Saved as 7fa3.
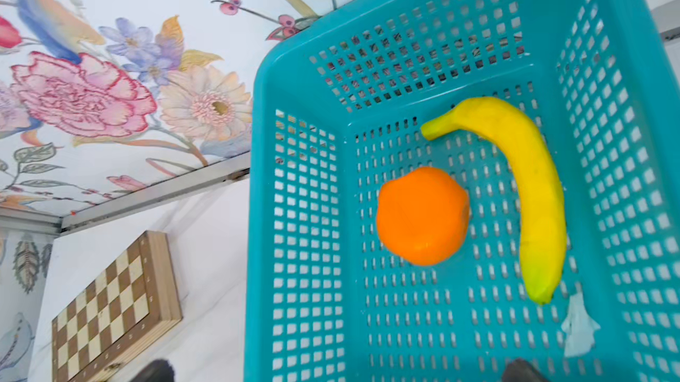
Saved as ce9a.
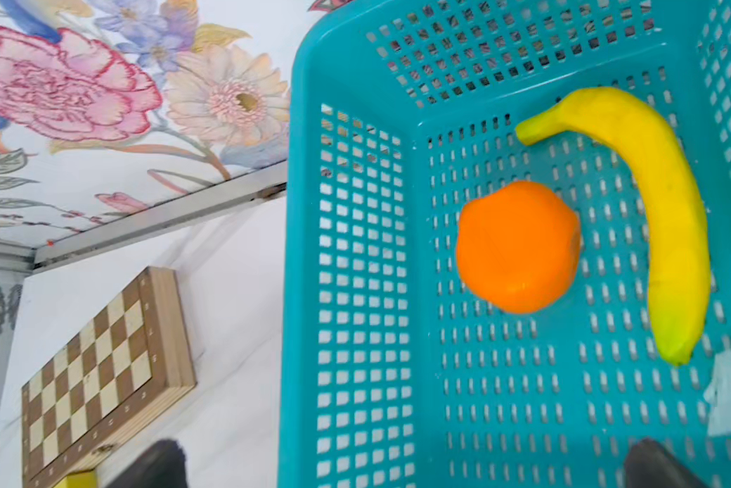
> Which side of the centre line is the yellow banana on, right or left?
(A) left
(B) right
B
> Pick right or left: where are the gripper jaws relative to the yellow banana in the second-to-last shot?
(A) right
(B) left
B
